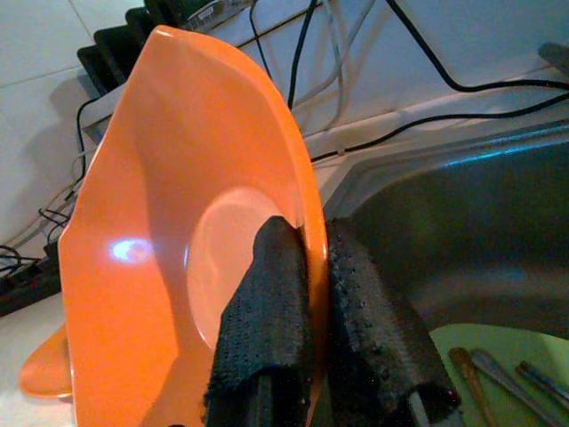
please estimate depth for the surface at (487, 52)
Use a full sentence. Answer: By my estimate, the surface at (487, 52) is 390 mm from the camera.
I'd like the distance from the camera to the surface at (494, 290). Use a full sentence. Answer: The estimated depth of the surface at (494, 290) from the camera is 408 mm.
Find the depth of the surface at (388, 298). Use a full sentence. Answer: By my estimate, the surface at (388, 298) is 64 mm from the camera.
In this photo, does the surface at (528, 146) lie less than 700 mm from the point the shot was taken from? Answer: Yes
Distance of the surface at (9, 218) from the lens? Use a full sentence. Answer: The depth of the surface at (9, 218) is 708 mm.
